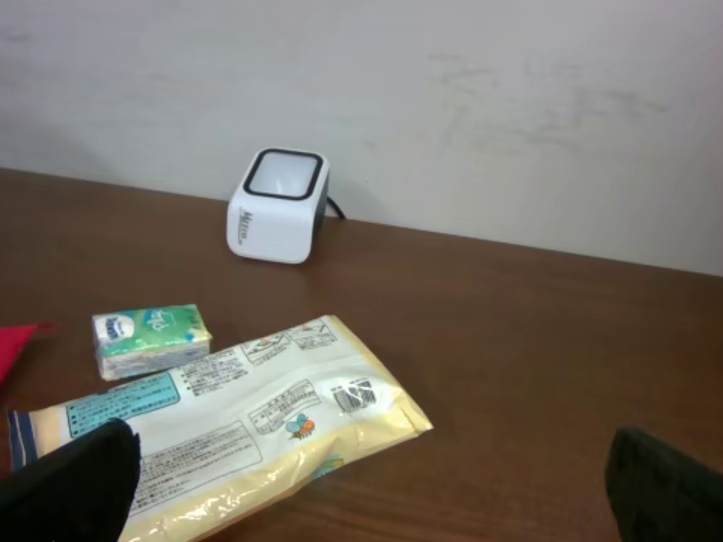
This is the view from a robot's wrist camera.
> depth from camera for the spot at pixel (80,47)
0.600 metres
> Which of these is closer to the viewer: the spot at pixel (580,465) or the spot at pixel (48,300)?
The spot at pixel (580,465)
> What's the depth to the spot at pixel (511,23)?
0.506 metres
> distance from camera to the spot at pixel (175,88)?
0.603 metres
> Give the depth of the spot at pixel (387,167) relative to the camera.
0.604 metres
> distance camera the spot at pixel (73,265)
0.477 metres
